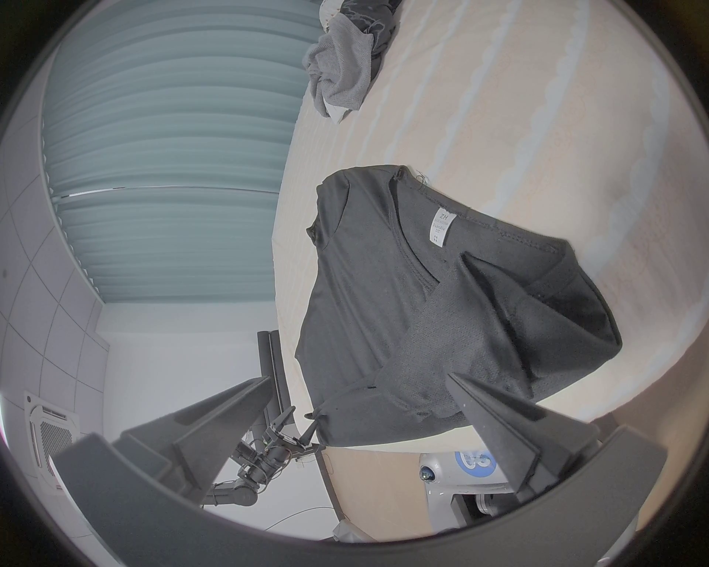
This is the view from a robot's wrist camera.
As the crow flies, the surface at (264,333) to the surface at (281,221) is one hundred sixty-nine centimetres.
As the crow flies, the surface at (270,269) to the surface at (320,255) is one hundred ninety-nine centimetres.
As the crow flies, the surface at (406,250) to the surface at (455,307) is eight centimetres.
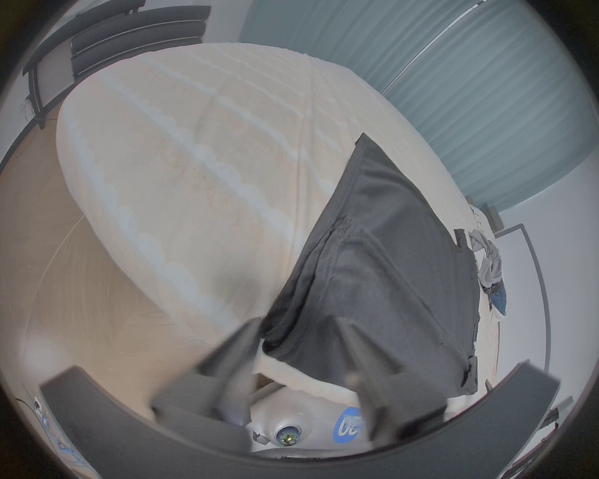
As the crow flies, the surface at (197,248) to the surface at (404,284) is twenty centimetres.
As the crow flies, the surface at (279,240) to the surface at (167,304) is nine centimetres.
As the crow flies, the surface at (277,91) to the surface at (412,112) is one hundred forty-eight centimetres.
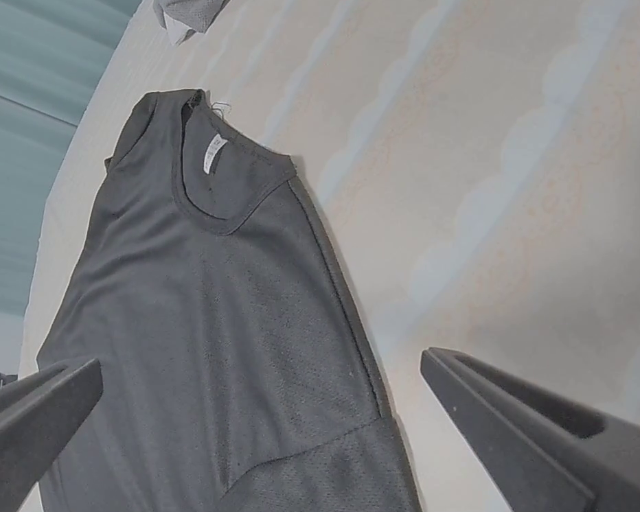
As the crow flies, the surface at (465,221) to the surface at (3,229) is two hundred twenty-nine centimetres.
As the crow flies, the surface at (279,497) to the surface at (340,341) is eight centimetres.
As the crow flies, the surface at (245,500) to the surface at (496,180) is eighteen centimetres.
